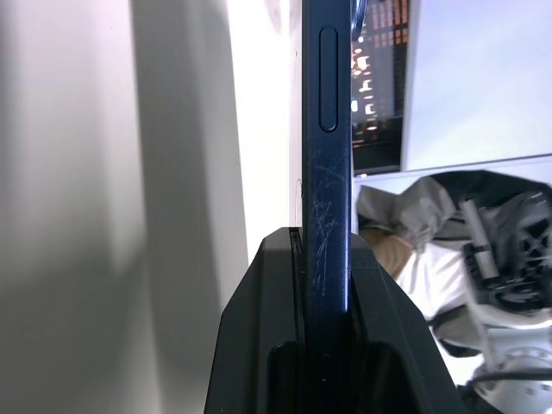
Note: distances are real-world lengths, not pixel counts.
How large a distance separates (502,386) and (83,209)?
314 millimetres

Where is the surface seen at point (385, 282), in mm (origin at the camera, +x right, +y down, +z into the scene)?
(23, 16, 71)

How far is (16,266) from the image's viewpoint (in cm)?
7.0

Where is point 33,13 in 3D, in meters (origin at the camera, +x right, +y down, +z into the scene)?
(-0.057, -0.046, 0.078)

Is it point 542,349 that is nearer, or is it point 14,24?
point 14,24

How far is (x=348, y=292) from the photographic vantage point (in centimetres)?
6.4

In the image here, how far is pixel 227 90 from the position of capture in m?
0.184

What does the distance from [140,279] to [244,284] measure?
0.151ft

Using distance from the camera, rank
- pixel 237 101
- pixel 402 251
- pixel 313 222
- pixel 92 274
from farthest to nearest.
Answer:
pixel 402 251 → pixel 237 101 → pixel 92 274 → pixel 313 222

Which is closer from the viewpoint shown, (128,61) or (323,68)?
(323,68)

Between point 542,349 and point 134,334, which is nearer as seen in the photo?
point 134,334

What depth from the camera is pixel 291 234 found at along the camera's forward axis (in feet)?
0.292

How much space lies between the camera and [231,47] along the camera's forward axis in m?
0.197

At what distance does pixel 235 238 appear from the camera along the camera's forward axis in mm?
178

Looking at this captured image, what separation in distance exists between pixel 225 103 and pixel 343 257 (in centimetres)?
14.0

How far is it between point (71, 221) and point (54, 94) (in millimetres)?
31

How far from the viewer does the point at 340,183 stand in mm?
65

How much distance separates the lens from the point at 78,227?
0.085 m

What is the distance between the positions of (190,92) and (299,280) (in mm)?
107

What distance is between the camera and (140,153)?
0.360ft

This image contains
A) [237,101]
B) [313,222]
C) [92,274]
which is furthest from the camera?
[237,101]

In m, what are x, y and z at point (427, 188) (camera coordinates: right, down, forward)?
(0.435, -0.057, 0.974)
